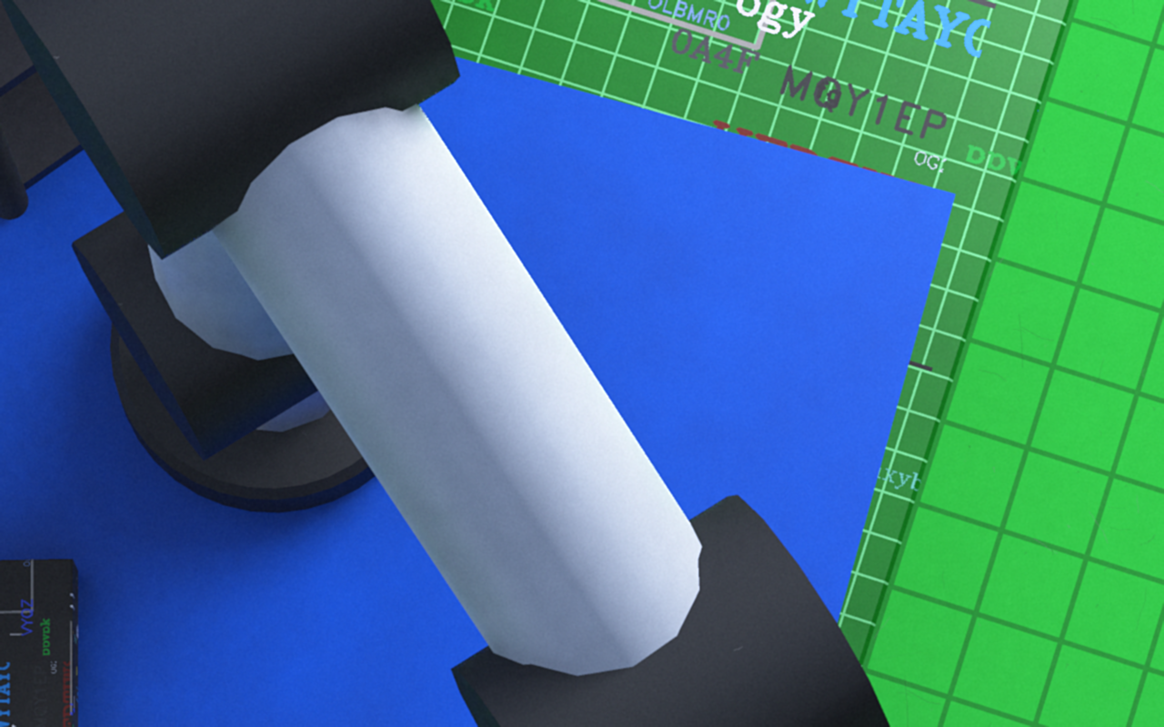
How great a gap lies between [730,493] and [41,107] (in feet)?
1.10

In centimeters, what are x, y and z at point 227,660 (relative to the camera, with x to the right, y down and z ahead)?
(-14.7, 12.3, 210.7)

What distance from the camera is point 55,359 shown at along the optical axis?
84.09 inches

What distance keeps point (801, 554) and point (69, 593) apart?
0.30 m

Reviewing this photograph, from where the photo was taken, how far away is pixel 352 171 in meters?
1.60

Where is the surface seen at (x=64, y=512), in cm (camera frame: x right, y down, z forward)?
(-21.7, 6.2, 212.1)

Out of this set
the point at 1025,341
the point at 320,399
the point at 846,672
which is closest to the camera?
the point at 846,672

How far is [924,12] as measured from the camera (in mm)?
2176

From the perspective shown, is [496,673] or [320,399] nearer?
[496,673]

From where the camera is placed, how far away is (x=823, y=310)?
84.42 inches

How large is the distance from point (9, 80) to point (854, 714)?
0.53 m

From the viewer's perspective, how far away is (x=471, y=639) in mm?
2111

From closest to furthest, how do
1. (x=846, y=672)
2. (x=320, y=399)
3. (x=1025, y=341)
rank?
(x=846, y=672), (x=320, y=399), (x=1025, y=341)

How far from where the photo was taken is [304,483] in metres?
2.09

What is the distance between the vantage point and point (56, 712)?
6.801 ft

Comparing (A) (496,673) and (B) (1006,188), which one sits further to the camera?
(B) (1006,188)

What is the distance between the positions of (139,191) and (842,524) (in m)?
0.61

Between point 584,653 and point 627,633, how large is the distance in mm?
16

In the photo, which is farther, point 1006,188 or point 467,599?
point 1006,188

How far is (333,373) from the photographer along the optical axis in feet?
5.33

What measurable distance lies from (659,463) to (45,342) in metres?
0.26

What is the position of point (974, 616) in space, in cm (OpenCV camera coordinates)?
(22.5, 14.5, 290.0)

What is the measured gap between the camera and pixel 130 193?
1.59 m
